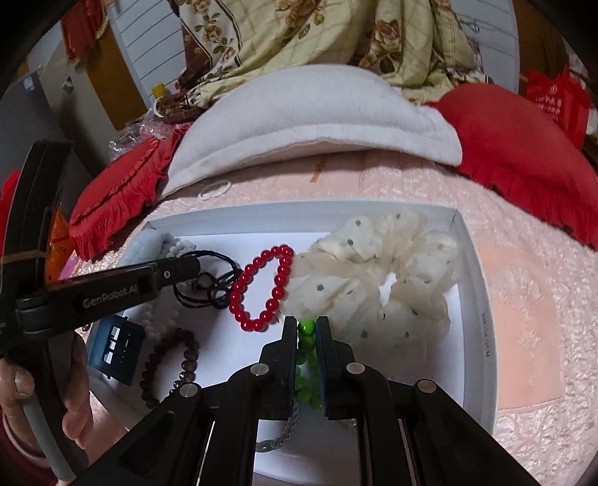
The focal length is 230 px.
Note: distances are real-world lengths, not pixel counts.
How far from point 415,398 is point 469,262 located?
0.117 m

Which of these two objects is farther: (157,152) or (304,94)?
(157,152)

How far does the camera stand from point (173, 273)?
147 mm

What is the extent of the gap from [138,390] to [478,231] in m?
0.343

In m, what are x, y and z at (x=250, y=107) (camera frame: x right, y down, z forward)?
(-0.064, -0.198, 0.235)

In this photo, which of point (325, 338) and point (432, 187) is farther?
point (432, 187)

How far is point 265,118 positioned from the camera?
22.5cm

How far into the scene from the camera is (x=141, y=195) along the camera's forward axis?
10.38 inches

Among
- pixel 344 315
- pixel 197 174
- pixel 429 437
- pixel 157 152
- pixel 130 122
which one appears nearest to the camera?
pixel 429 437

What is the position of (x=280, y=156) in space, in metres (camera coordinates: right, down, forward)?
(-0.025, -0.131, 0.255)

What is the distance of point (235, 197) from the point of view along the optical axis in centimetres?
27.3

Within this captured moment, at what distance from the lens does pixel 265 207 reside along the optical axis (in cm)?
20.1

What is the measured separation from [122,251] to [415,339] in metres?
0.355

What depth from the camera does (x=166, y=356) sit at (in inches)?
6.39

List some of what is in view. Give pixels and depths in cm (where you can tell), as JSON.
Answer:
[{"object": "green bead bracelet", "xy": [307, 331]}, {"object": "cream scrunchie", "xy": [374, 276], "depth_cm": 13.4}]

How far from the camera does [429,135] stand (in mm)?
188

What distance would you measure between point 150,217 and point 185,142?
122 mm

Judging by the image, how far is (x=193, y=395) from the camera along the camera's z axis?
63 millimetres
